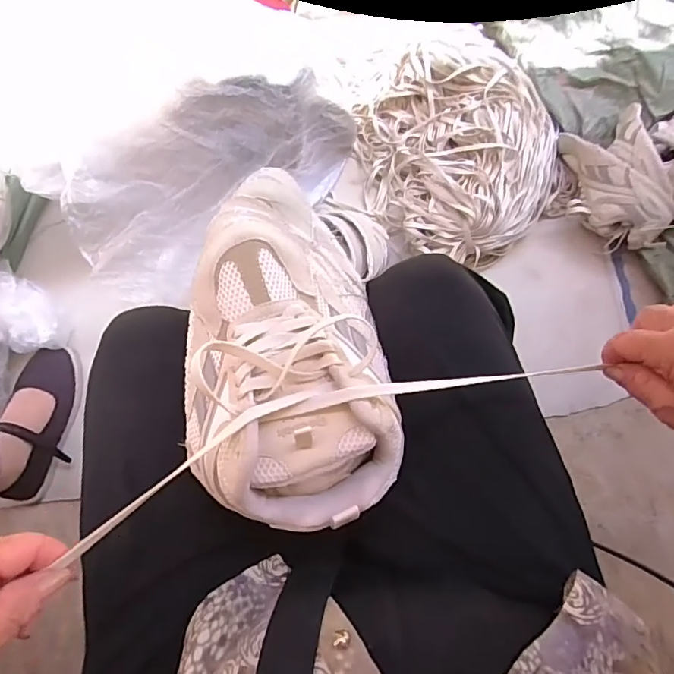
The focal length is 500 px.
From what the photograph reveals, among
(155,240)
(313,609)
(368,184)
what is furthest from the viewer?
(368,184)

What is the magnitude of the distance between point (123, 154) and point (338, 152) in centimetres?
37.3

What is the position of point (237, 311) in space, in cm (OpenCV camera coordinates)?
(-6.8, -1.7, 34.2)

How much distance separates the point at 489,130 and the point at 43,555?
0.78m

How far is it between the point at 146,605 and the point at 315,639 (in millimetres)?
120

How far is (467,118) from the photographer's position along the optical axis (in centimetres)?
80.9

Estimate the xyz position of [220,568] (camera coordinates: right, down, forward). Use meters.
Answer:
(-0.080, 0.159, 0.345)

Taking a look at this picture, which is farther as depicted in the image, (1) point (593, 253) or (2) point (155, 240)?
(1) point (593, 253)

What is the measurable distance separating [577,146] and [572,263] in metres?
0.19

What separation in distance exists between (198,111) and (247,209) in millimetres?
275

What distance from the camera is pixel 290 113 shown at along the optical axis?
66.3 cm

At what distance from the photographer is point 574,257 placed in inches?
33.77

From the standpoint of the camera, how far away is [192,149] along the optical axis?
604 mm

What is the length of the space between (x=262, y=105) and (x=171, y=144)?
0.13 m

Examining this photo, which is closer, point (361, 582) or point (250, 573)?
point (361, 582)

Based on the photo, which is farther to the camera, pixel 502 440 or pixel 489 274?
pixel 489 274

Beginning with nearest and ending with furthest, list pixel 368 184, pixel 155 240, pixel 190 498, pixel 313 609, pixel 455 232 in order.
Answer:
1. pixel 313 609
2. pixel 190 498
3. pixel 155 240
4. pixel 455 232
5. pixel 368 184

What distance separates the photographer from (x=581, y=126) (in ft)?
2.89

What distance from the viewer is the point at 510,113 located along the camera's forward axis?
802 millimetres

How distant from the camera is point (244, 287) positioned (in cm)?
34.2

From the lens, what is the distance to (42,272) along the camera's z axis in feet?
2.84

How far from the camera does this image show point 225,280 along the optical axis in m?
0.35

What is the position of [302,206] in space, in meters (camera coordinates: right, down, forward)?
(-0.031, -0.117, 0.452)
